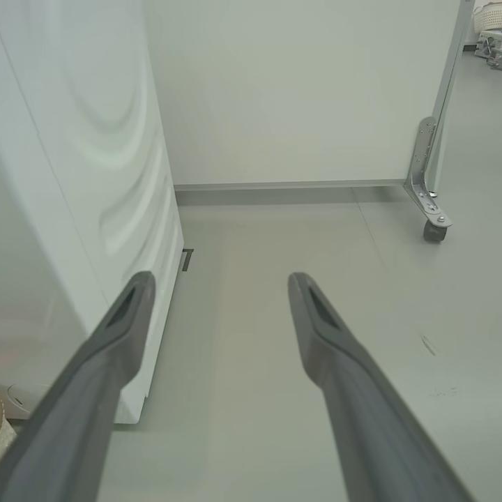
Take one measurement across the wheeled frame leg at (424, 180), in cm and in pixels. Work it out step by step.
Real span ~ 25.2 cm
Edge pixels: (417, 133), (433, 241)
Apparent span = sqrt((433 - 417)**2 + (241 - 133)**2) = 109 px
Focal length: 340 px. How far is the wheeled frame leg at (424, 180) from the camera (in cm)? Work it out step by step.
Depth = focal length * real span / apparent span = 340 * 25.2 / 109 = 78.6 cm
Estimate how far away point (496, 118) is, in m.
1.35
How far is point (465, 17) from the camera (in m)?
0.62
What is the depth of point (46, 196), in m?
0.28
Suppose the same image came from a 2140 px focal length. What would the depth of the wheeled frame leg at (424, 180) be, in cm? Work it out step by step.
Depth = focal length * real span / apparent span = 2140 * 25.2 / 109 = 494.8 cm
